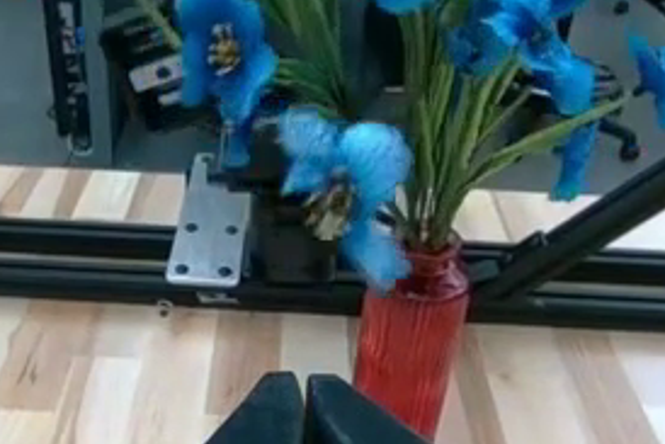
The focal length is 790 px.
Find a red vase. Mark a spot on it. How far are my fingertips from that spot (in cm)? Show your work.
Where the fingertips would meet: pixel (301, 414), depth ≈ 11.0 cm
Red vase: pixel (413, 333), depth ≈ 38.1 cm
Ahead = object depth − fingertip depth = 38.1 − 11.0 = 27.1 cm
Right of the fingertips ≈ 7.9 cm
Down from the fingertips ≈ 0.8 cm
Total distance = √(ahead² + right² + down²) = √(27.1² + 7.9² + 0.8²) = 28.2 cm
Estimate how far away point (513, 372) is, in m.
0.497
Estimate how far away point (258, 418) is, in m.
0.089
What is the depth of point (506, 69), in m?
0.301
